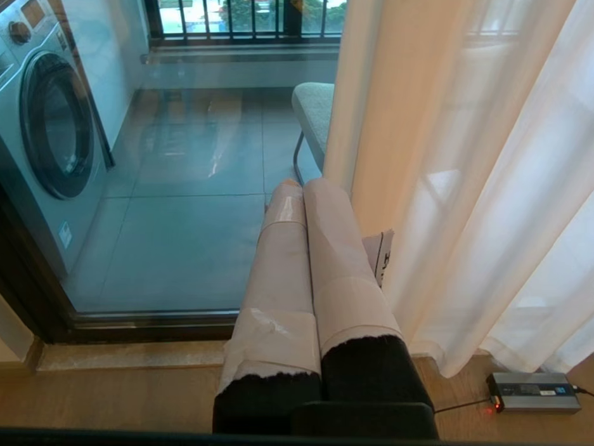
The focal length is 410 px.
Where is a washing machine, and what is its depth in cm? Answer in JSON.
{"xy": [6, 70], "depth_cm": 71.3}
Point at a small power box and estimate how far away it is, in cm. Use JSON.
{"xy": [538, 393], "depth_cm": 118.1}
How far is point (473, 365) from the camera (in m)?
1.293
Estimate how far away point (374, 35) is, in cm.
47.7
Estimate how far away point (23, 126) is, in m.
0.794
